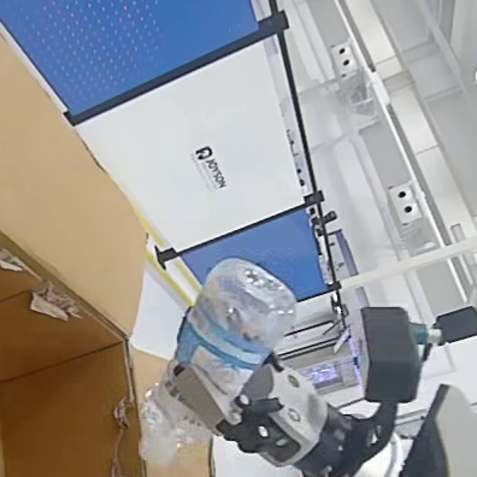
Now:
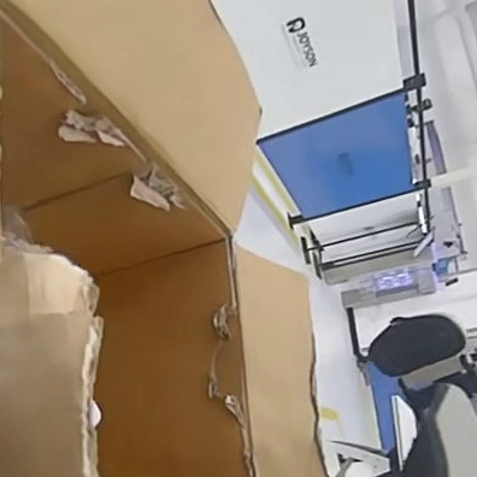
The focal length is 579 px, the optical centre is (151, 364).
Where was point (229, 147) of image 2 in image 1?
[117, 265]
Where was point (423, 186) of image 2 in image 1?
[335, 287]
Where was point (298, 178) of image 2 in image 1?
hidden
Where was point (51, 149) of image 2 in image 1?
out of view
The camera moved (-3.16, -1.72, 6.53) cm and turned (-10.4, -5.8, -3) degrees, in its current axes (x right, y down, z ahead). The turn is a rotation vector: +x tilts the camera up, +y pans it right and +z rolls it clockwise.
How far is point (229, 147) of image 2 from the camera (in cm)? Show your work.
Match in image 1: (117, 265)
Lens distortion: small
Without the rotation = (117, 265) rotated by (10.4, 5.8, 3) degrees = (184, 152)
Shift in x = 184 − 229 = -45 px
Pixels from centre = 184 − 151 = 33 px
Depth = (focal length × move right − pixels from centre × move ahead) / shift = (579 × (-3.16) − 33 × 6.53) / (-45) = (-1829.64 − 215.49) / (-45) = -2045.13 / (-45) = 45.4 cm
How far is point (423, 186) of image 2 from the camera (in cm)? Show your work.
Match in image 1: (335, 287)
Lens distortion: small
Without the rotation = (335, 287) rotated by (10.4, 5.8, 3) degrees = (418, 183)
Shift in x = 418 − 423 = -5 px, too small to triangulate
Depth ≈ 421.7 cm
